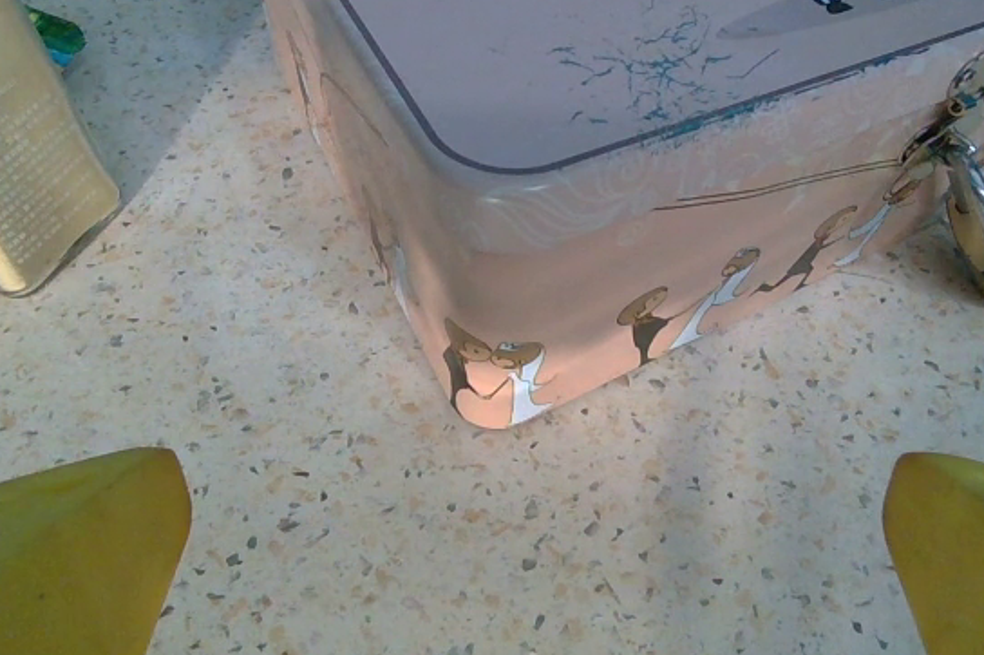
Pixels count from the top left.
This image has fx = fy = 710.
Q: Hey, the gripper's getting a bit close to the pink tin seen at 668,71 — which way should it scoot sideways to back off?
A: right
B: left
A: B
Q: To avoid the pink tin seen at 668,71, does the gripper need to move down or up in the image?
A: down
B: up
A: A
